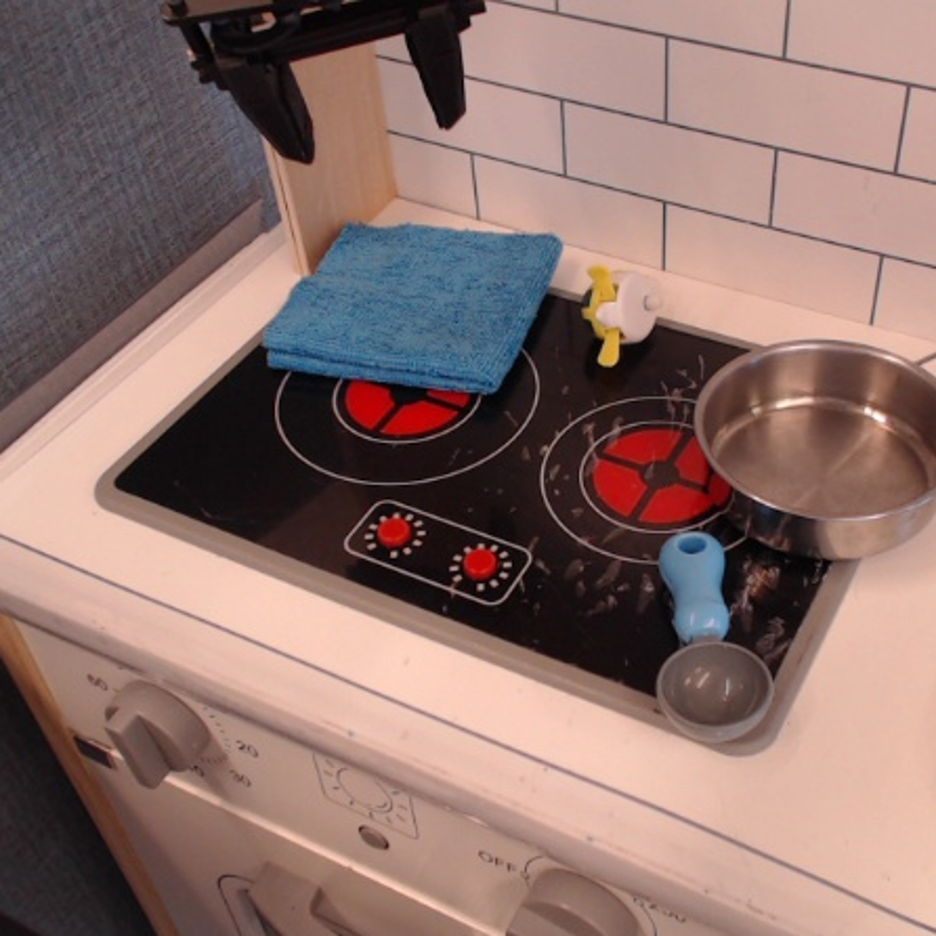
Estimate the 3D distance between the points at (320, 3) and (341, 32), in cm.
2.1
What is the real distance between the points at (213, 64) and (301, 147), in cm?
4.1
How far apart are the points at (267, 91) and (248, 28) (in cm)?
2.3
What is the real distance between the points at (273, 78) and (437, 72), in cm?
5.6
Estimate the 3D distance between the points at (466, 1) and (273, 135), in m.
0.084
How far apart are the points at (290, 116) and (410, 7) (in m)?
0.059
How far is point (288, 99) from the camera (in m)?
0.453
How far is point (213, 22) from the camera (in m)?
0.415
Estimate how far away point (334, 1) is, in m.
0.411
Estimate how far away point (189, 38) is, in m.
0.424
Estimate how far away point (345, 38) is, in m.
0.433
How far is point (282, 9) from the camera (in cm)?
41.1
